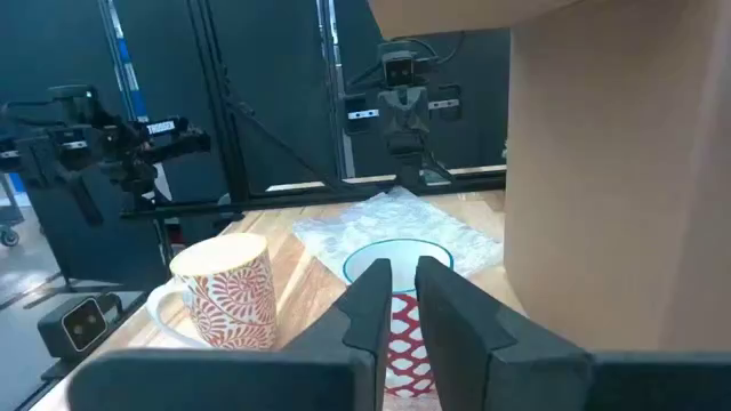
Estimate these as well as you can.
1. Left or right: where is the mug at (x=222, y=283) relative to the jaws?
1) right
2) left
2)
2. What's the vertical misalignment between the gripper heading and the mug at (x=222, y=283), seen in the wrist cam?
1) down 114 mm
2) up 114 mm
1)
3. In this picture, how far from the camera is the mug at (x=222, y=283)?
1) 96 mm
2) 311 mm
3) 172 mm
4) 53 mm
2)
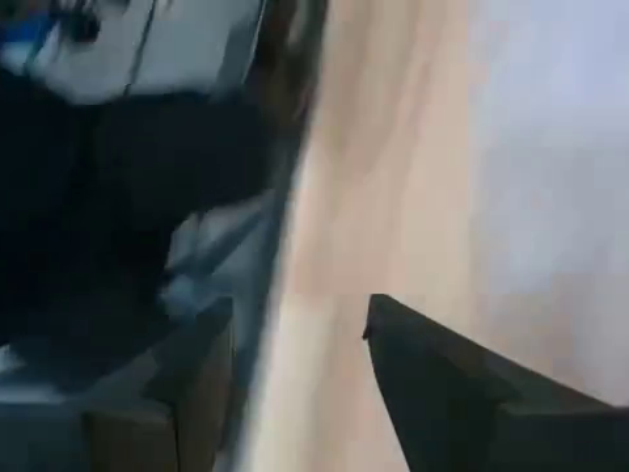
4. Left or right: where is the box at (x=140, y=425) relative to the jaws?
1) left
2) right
1)
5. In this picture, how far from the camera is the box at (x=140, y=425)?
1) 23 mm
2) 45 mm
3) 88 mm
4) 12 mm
2)
